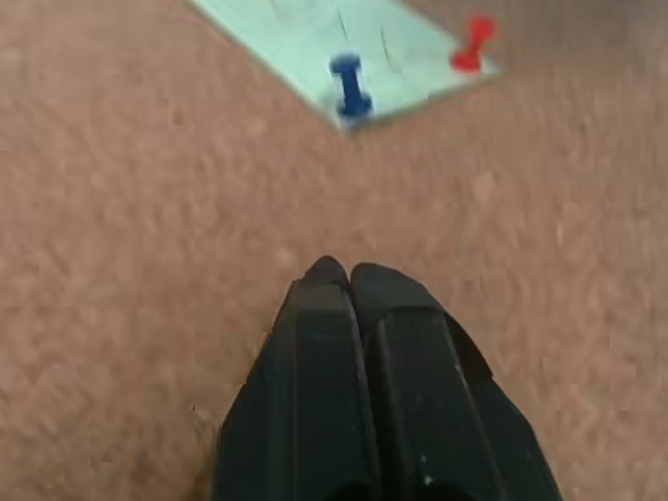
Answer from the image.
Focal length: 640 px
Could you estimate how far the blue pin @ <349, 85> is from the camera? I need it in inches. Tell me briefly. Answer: Along the camera's viewing axis, the blue pin @ <349, 85> is 5.4 in out.
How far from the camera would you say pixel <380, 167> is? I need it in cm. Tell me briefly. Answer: Pixel <380, 167> sits 13.1 cm from the camera.
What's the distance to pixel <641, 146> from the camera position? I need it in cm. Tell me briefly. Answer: Measured from the camera, pixel <641, 146> is 14.7 cm away.
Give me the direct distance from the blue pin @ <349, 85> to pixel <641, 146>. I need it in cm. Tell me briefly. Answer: The vector from the blue pin @ <349, 85> to pixel <641, 146> has a length of 6.8 cm.
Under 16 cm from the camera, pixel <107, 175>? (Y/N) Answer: Y
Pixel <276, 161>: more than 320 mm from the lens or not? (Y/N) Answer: N
